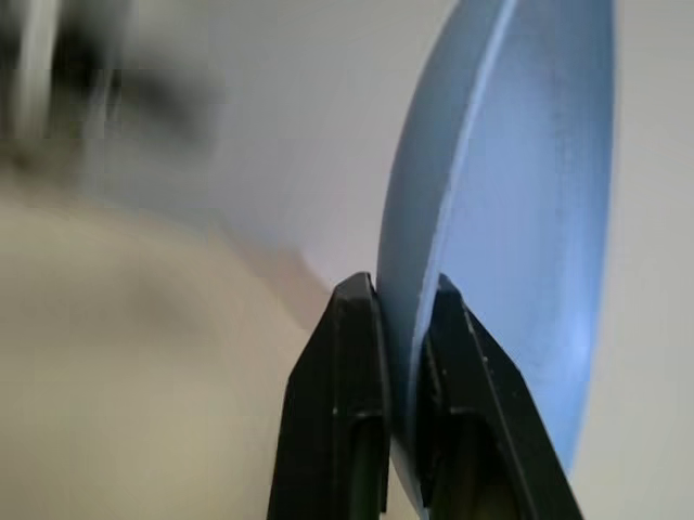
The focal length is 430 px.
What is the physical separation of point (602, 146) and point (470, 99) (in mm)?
162

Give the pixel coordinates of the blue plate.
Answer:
[519, 217]

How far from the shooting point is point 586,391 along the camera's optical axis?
21.5 cm

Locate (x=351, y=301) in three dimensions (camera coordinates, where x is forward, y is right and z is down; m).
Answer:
(0.071, 0.002, 0.007)

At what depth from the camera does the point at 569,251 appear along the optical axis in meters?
0.203

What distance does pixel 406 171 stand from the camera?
74 millimetres

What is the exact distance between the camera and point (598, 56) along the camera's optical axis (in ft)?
0.542

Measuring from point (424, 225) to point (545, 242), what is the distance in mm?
144

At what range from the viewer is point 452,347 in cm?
6.4

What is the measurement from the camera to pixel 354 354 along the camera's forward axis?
62 mm

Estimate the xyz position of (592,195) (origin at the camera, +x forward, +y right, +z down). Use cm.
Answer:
(20.0, 11.8, -3.0)

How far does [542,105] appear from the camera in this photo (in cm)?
15.9

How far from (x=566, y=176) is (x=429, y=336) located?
0.157 meters

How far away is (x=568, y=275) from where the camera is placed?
8.07 inches

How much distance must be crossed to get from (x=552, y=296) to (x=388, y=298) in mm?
157

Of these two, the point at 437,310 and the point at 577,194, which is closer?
the point at 437,310
